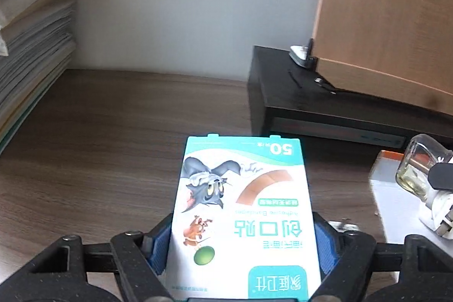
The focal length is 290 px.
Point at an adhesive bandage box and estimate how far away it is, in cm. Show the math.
Pixel: (243, 233)
Opposite edges: (173, 217), (312, 218)
Apparent size = √((312 - 173)² + (218 - 217)²) = 139 px
True size ≈ 6.5 cm
Depth = focal length × true size / apparent size = 290 × 6.5 / 139 = 13.6 cm
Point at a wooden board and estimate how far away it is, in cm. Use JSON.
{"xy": [405, 8], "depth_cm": 31.7}
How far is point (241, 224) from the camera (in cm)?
12.7
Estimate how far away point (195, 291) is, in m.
0.105
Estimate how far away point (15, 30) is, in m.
0.256
